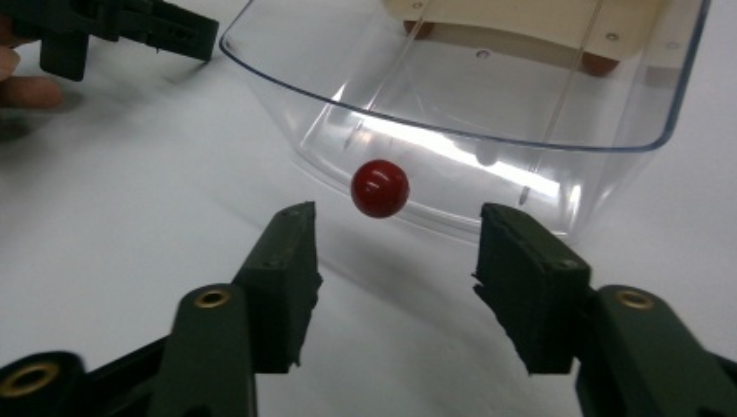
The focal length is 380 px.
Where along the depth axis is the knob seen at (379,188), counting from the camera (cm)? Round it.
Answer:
roughly 11 centimetres
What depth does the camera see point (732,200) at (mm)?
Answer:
roughly 130 millimetres
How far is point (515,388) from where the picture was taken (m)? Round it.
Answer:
roughly 0.11 metres
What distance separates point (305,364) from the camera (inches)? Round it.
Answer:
roughly 5 inches
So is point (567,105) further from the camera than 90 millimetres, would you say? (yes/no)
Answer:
yes
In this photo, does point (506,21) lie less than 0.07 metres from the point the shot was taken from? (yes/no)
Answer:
no
